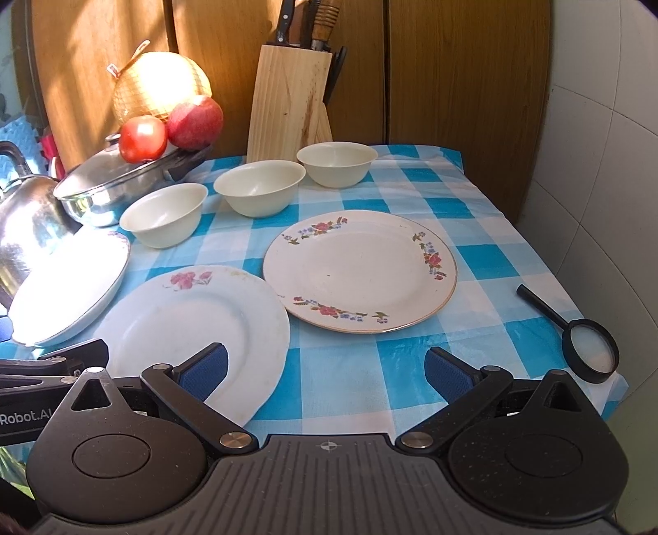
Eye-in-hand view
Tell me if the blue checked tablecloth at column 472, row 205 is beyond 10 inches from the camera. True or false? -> true
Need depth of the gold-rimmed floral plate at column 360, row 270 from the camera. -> 10.9 inches
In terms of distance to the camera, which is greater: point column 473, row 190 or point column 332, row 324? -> point column 473, row 190
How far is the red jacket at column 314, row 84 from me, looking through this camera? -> not in view
